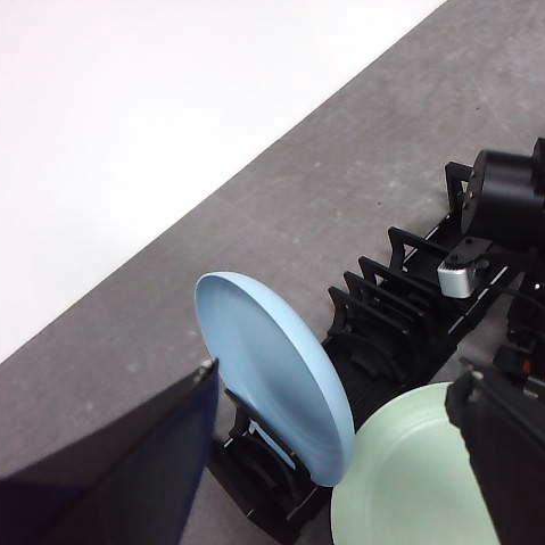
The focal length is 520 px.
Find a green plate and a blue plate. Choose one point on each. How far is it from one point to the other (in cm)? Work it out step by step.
Green plate: at (409, 490), depth ≈ 44.0 cm
Blue plate: at (277, 368), depth ≈ 46.5 cm
Gap across the image ≈ 15.2 cm
Depth gap = 46.5 - 44.0 = 2.5 cm
Total distance = sqrt(gap across the image^2 + depth gap^2) = sqrt(15.2^2 + 2.5^2) = 15.4 cm
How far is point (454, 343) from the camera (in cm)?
50.9
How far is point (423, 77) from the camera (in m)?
0.88
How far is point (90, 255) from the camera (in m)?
0.75
